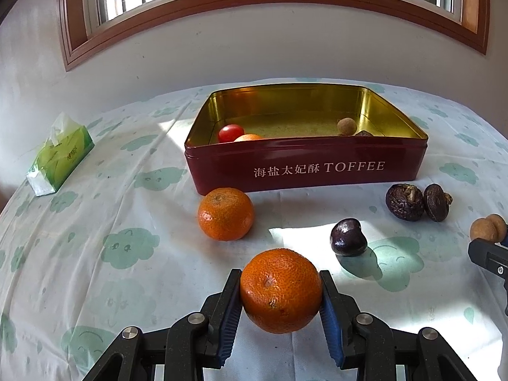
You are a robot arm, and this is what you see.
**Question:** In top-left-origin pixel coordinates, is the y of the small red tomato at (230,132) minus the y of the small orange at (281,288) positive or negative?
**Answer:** Negative

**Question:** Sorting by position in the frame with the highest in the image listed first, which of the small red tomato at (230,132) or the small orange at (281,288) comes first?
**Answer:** The small red tomato

